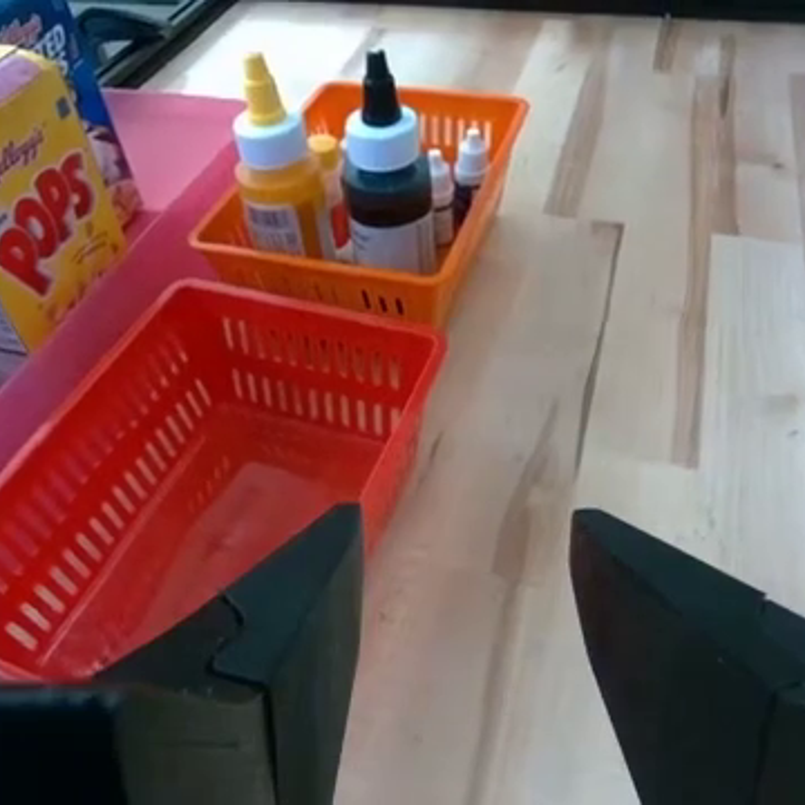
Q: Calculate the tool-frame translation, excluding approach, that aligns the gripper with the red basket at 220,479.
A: left: 3 inches, down: 3 inches
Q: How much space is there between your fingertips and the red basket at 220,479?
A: 8 inches
